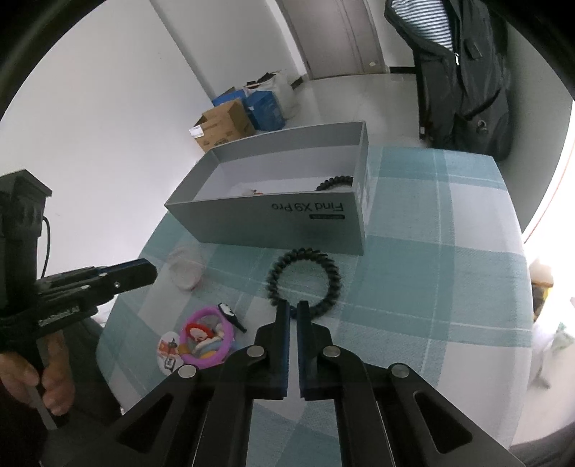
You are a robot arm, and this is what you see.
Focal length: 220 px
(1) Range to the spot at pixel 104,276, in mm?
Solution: 109 mm
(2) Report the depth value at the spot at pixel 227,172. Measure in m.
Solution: 0.259 m
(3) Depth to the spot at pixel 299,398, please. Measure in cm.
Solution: 11.6 cm
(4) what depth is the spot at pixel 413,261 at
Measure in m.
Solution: 0.143 m
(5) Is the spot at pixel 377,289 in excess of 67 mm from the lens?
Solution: yes
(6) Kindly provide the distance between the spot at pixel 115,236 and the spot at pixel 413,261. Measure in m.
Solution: 1.084 m
